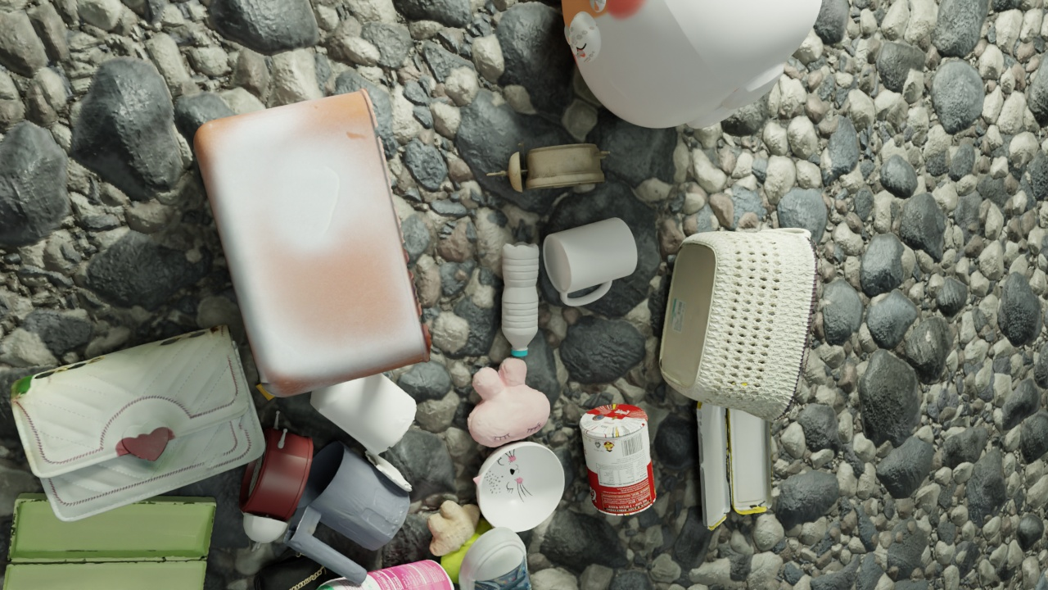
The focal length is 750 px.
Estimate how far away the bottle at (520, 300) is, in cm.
90.2
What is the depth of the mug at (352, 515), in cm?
83.1
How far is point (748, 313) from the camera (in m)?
0.89
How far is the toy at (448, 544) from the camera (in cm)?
93.3
